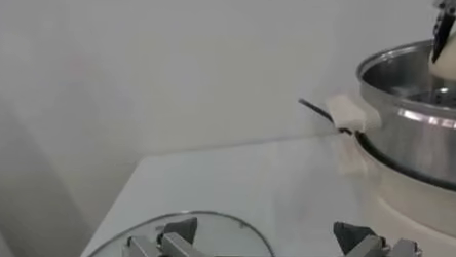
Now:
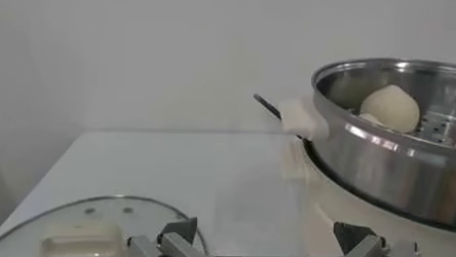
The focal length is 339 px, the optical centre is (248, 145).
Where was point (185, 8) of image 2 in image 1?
[222, 27]
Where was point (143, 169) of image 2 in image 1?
[202, 184]
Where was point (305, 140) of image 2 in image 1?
[357, 133]
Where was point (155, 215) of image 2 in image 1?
[219, 226]
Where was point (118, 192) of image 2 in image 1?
[184, 209]
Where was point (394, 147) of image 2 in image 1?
[454, 125]
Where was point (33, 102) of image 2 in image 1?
[97, 136]
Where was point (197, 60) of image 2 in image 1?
[239, 74]
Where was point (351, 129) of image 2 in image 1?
[405, 113]
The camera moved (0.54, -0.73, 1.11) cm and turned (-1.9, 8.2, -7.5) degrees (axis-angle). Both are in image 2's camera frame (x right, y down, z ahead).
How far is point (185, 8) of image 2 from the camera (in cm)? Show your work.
Same point in image 1: (222, 27)
Lens distortion: small
With the camera's turn undone = (222, 27) rotated by (1.9, -8.2, 7.5) degrees = (189, 6)
Parallax in x = 189 - 185 = 4 px, too small to triangulate
Depth ≈ 61.7 cm
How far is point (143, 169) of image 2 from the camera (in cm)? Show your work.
Same point in image 1: (202, 184)
Lens distortion: small
With the camera's turn undone = (202, 184) rotated by (1.9, -8.2, 7.5) degrees = (147, 164)
Parallax in y = 164 - 169 = -5 px, too small to triangulate
Depth ≈ 60.2 cm
